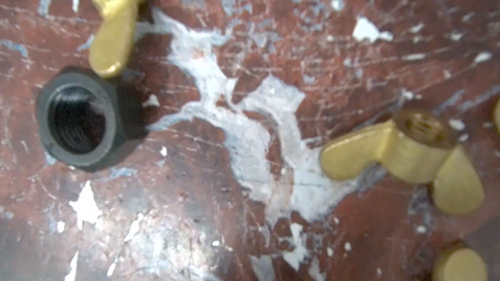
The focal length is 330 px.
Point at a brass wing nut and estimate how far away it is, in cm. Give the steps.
Pixel: (410, 144)
Edge pixels: (344, 135), (477, 174)
Span in the image = sqrt((477 - 344)^2 + (174 - 135)^2) = 139 px
True span ≈ 3.3 cm
Distance from the camera = focal length * true span / span in the image = 330 * 3.3 / 139 = 7.8 cm
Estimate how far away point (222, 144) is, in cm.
9.3
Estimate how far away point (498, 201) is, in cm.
8.5
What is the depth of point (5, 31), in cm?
9.8
